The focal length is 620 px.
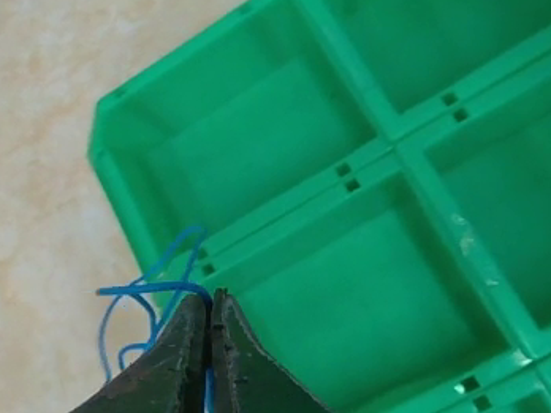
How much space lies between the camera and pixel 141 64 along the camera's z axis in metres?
0.460

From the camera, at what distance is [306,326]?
396 millimetres

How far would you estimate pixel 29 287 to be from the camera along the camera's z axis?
452 mm

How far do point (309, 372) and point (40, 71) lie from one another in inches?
12.22

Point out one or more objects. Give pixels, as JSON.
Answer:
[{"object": "looped blue wire", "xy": [138, 293]}]

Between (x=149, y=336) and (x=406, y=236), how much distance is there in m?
0.184

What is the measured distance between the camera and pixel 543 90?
0.324 meters

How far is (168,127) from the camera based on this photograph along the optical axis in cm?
42.4

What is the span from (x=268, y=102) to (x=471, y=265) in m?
0.189

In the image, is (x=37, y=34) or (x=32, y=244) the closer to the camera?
(x=32, y=244)

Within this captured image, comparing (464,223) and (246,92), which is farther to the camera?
(246,92)

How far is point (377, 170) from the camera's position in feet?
1.059

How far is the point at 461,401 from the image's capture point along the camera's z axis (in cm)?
29.5

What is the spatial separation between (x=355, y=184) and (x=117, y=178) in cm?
15.9

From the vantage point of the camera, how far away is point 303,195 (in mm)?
330

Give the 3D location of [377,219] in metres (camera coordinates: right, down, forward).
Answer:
(0.063, 0.008, 0.396)

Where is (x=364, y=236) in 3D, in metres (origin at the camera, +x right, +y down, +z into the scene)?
(0.056, 0.019, 0.396)

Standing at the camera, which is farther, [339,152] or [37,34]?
[37,34]
